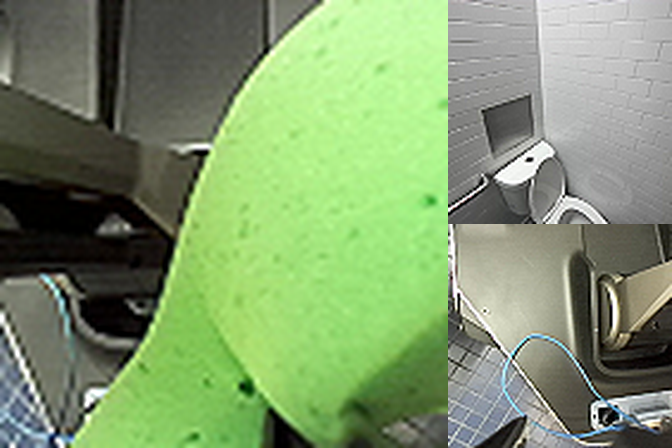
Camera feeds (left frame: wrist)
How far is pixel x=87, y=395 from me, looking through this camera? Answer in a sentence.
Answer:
From the look of it, pixel x=87, y=395 is 17.9 inches from the camera.
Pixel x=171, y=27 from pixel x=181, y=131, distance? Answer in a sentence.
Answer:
distance from pixel x=171, y=27 to pixel x=181, y=131 is roughly 4.9 inches
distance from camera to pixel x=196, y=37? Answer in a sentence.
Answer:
The camera sees pixel x=196, y=37 at a depth of 18.7 inches.
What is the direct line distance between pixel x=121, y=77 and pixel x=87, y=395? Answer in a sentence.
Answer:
Going straight from pixel x=121, y=77 to pixel x=87, y=395 covers 14.0 inches.
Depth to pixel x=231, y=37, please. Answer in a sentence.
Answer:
Relative to the camera, pixel x=231, y=37 sits at a depth of 18.1 inches.
